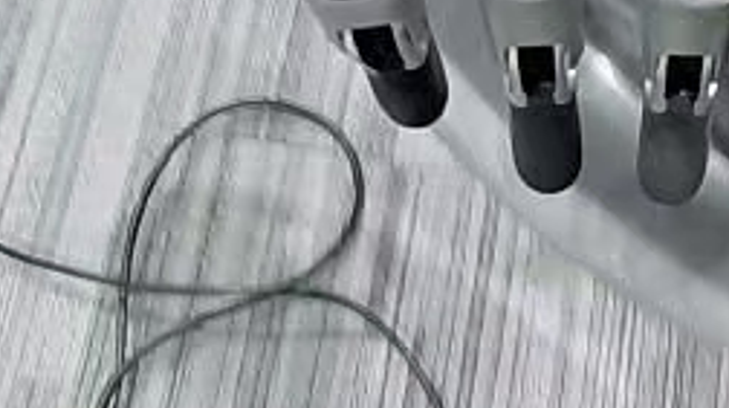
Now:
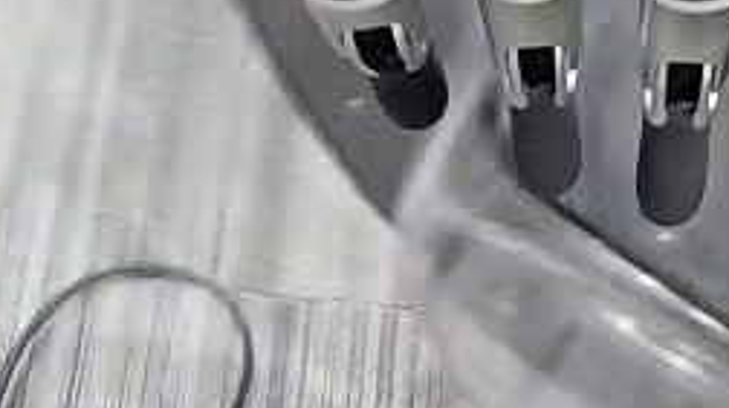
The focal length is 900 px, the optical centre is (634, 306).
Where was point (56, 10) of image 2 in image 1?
out of view
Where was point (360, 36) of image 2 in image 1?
on the gripper
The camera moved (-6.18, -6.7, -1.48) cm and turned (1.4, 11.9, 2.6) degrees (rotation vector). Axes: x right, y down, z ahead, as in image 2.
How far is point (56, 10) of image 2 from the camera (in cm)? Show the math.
In image 1: out of view, so can't triangulate
Estimated depth ≈ 57.5 cm
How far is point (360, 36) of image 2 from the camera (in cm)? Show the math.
In image 1: it moves with the camera, so can't triangulate
Estimated depth ≈ 14.2 cm
